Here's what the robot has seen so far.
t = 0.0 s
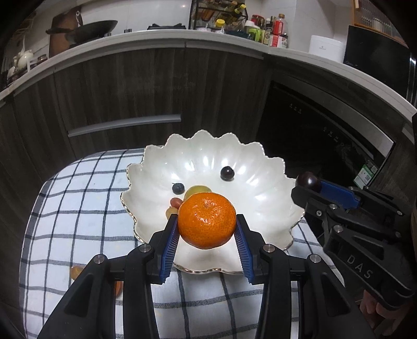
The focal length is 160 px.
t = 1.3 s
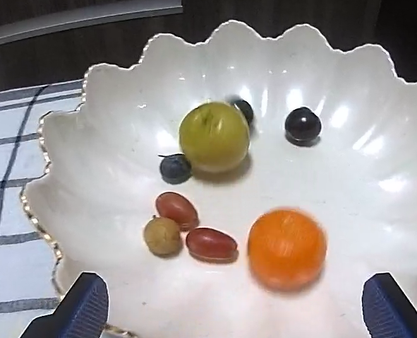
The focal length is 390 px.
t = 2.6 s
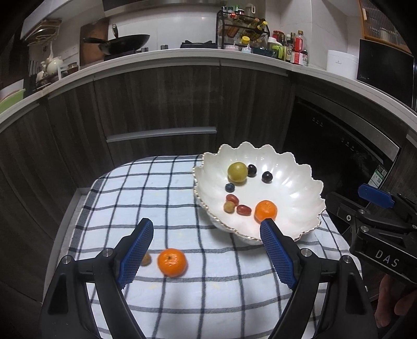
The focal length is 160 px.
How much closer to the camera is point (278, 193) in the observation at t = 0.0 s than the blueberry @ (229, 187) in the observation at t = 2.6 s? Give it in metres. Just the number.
0.085
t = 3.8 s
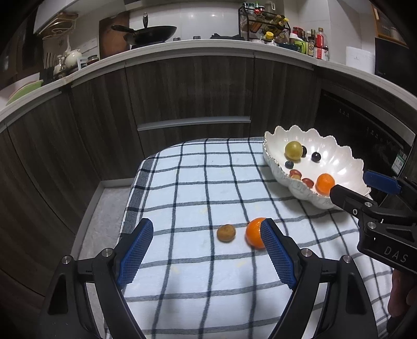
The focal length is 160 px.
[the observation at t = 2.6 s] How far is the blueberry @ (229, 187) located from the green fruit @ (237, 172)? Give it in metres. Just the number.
0.040
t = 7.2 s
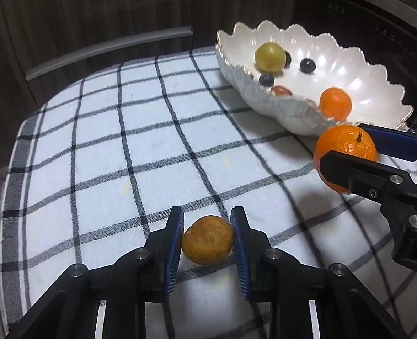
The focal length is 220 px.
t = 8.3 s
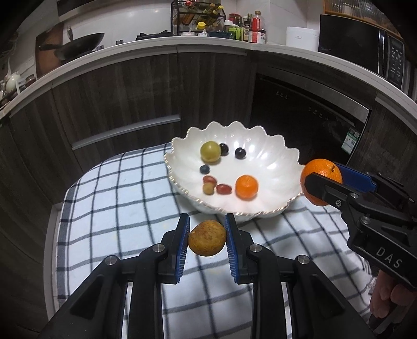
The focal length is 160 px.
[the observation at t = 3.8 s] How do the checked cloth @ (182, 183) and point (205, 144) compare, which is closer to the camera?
checked cloth @ (182, 183)
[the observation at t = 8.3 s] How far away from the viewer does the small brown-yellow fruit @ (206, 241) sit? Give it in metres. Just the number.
0.099
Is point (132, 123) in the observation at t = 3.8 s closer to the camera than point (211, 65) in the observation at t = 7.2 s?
no
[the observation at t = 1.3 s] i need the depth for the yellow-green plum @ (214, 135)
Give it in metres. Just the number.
0.247
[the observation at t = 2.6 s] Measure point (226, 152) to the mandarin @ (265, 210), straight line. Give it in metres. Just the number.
0.183
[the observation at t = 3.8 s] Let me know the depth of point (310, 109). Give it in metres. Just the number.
0.728
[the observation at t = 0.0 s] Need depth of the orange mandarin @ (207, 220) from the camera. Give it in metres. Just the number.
0.099
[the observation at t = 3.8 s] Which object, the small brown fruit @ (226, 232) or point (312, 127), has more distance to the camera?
point (312, 127)
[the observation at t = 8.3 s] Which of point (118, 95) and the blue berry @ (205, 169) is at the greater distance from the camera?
point (118, 95)
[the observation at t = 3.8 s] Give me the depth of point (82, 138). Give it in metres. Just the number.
0.716
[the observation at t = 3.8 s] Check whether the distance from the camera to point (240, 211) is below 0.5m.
yes
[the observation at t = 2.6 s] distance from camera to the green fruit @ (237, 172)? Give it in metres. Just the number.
0.358
